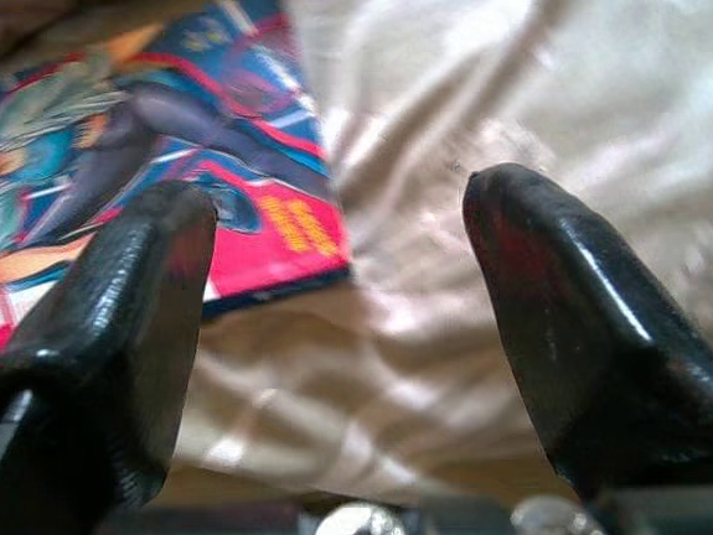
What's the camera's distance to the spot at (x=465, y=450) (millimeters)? Roughly 195 millimetres
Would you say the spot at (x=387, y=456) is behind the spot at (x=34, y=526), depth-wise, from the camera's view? Yes
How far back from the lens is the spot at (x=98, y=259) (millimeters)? Roughly 61 millimetres
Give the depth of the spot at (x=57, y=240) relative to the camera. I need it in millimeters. Roughly 200 millimetres
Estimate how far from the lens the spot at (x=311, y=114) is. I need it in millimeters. Roughly 217 millimetres
